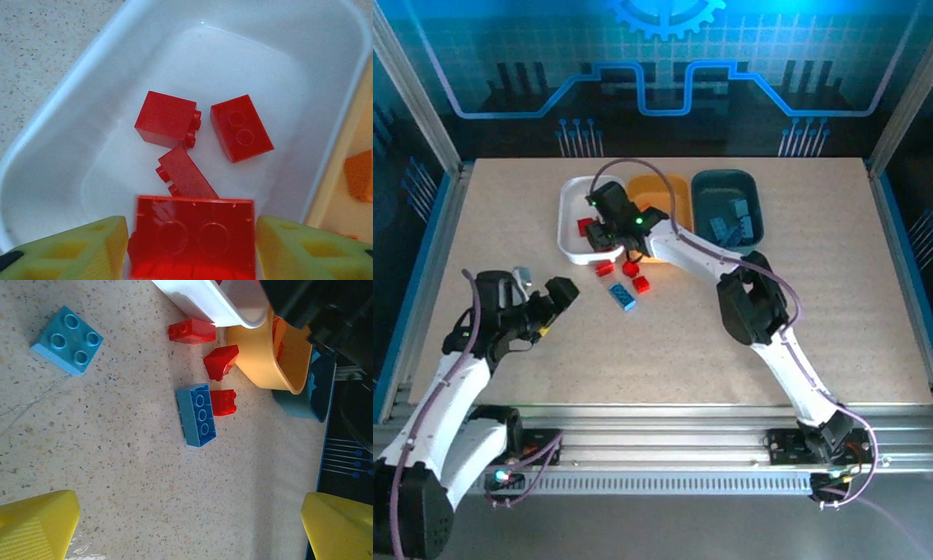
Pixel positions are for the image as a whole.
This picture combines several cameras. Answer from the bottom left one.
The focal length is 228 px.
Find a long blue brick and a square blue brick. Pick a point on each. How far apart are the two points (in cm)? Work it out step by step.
Long blue brick: at (198, 416), depth ≈ 24.1 cm
Square blue brick: at (67, 338), depth ≈ 14.5 cm
Offset across the image ≈ 10.2 cm
Depth offset = 24.1 − 14.5 = 9.6 cm
Distance = √(offset across the image² + depth offset²) = √(10.2² + 9.6²) = 14.0 cm
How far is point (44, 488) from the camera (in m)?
0.158
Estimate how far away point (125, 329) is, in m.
0.196
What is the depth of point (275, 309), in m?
0.160
